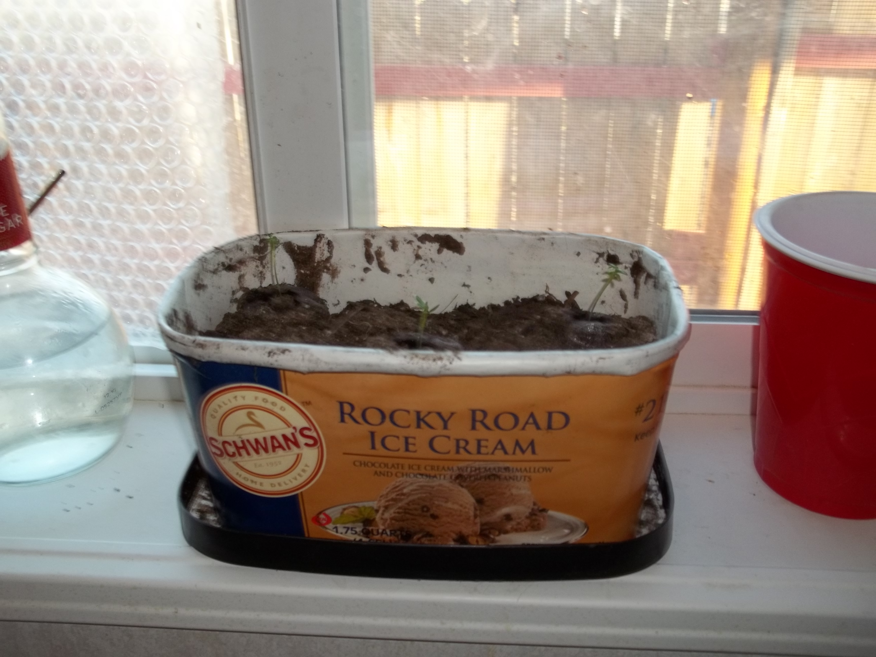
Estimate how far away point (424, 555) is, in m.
0.348
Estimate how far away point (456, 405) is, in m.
0.289
